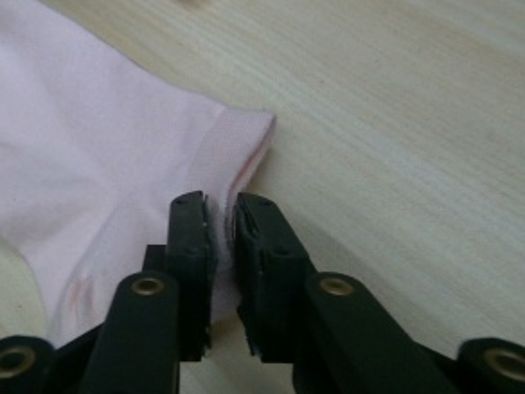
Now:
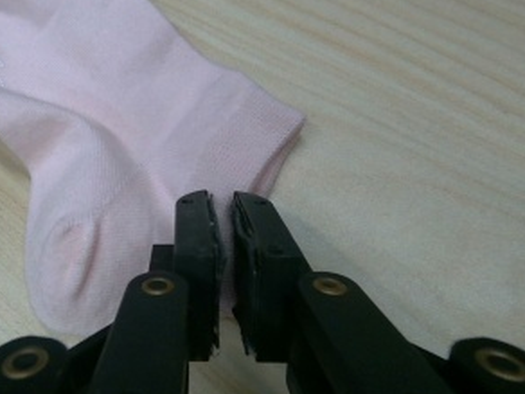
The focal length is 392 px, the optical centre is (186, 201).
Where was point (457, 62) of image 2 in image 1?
out of view
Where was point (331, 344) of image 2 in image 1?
on the gripper
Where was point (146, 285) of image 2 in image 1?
on the gripper
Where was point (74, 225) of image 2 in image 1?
moved
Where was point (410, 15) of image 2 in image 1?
out of view
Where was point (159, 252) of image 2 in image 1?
on the gripper
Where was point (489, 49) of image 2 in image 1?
out of view
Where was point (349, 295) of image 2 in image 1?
on the gripper
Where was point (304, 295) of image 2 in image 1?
on the gripper
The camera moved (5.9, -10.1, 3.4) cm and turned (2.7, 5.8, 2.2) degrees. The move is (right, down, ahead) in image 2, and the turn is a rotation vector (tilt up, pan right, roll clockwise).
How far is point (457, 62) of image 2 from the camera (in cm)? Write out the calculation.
Same point in image 1: out of view, so can't triangulate
Depth by eye ≈ 12.4 cm
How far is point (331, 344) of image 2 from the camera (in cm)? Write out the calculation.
Same point in image 1: it moves with the camera, so can't triangulate
Depth by eye ≈ 5.6 cm
